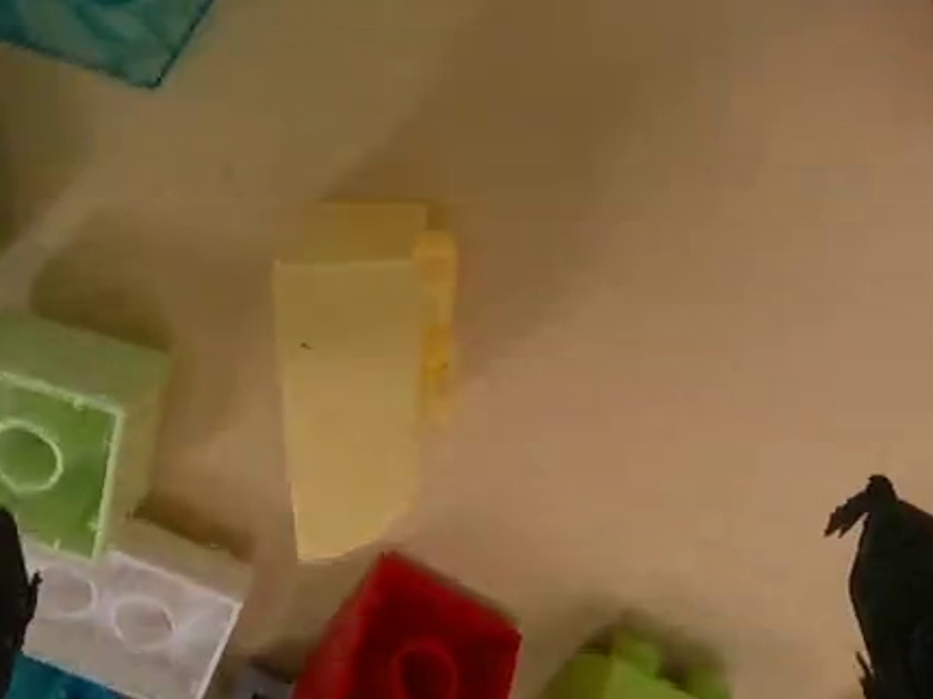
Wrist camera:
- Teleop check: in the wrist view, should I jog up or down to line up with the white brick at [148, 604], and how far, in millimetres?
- 57 mm down
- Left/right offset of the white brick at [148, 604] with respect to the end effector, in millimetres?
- 54 mm left
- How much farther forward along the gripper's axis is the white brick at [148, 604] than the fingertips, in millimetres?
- 41 mm
